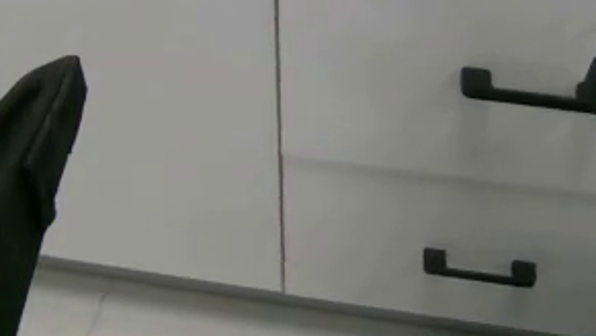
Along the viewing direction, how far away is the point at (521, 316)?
~68.0 cm.

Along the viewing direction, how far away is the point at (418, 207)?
~58.5 cm.

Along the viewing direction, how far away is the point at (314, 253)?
~65.0 cm.

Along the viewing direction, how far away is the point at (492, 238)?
~60.0 cm.

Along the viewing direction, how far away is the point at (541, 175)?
~54.0 cm.

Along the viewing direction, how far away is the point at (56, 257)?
~71.2 cm.

